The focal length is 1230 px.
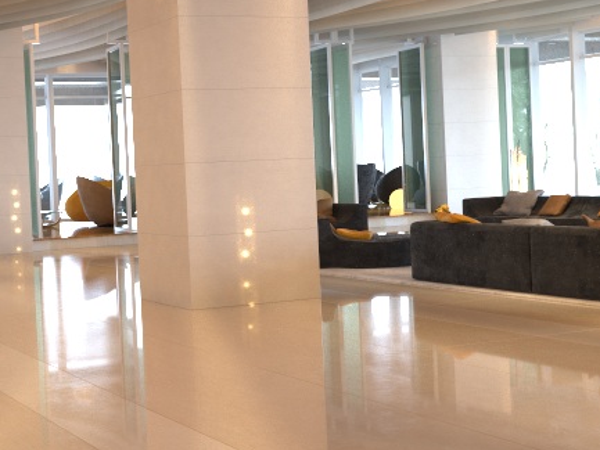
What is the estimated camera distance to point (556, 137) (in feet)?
80.1

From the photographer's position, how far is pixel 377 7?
19919 millimetres

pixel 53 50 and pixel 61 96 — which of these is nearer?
pixel 53 50

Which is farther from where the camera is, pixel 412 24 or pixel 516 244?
pixel 412 24

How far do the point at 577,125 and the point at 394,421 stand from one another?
1877 centimetres

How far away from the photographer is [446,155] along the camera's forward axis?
75.9 ft

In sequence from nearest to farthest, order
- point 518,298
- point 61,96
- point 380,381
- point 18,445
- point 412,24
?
point 18,445
point 380,381
point 518,298
point 412,24
point 61,96

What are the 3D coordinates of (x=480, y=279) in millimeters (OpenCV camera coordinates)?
(1605, 481, 11148)

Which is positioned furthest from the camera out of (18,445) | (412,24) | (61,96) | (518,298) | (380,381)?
(61,96)

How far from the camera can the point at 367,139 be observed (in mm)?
30724

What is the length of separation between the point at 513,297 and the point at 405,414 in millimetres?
4888

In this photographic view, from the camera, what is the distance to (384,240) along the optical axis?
13819 millimetres

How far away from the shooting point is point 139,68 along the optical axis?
11.2 m

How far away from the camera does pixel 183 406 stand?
6.17 m

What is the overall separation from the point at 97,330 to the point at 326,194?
13.7 meters

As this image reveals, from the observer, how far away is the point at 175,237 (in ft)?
35.0

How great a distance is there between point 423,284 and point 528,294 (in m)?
1.43

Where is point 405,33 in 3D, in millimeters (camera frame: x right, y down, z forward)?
(1970, -3599, 23202)

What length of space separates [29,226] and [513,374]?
13.8 m

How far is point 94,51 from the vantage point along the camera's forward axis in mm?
23816

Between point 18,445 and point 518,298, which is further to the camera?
point 518,298

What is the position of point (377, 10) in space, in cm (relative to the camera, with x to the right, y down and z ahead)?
(126, -350, 2006)

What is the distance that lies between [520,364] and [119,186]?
14.7 metres
